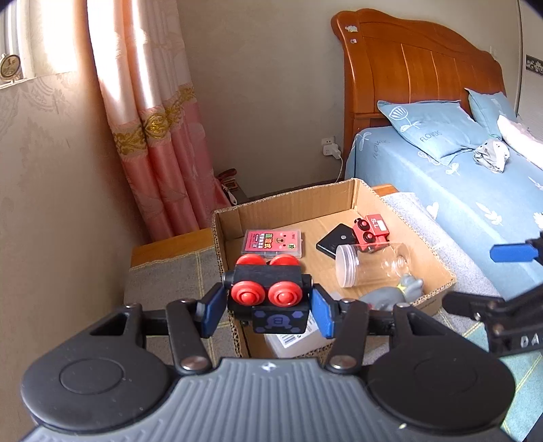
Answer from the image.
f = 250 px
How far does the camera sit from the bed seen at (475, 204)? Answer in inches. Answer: 23.6 inches
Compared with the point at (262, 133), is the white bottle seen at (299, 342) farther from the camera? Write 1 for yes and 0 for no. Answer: 0
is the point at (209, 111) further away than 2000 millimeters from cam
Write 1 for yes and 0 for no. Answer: 0
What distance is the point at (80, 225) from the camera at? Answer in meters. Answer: 0.305 meters
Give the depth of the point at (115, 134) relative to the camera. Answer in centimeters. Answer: 40.2 centimeters
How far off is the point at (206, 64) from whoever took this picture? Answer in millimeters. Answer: 907 millimeters
